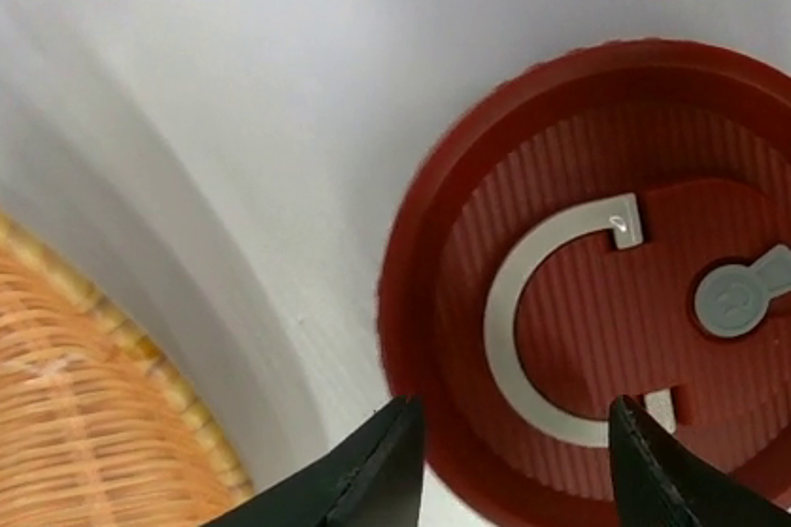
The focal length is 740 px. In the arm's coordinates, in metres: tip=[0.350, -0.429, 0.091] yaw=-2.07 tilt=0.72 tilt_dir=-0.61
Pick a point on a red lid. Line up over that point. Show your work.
Red lid: at (637, 223)
Where the gripper would land: (506, 400)
Error right in the picture ≈ 0.027 m
Error up in the picture ≈ 0.038 m
Picture right, in the arm's axes = (cos(yaw), sin(yaw)) = (cos(-2.07), sin(-2.07)) = (-0.479, -0.878)
Picture up, in the arm's axes = (-sin(yaw), cos(yaw)) = (0.878, -0.479)
Move = error right · picture right + error up · picture up = 0.027 · (-0.479, -0.878) + 0.038 · (0.878, -0.479) = (0.020, -0.042) m
Goal = tip + move = (0.350, -0.429) + (0.020, -0.042) = (0.370, -0.471) m
Length of the move = √(0.020² + (-0.042)²) = 0.047 m
Lined up already (within 0.02 m)? 0.047 ≥ 0.02, so no
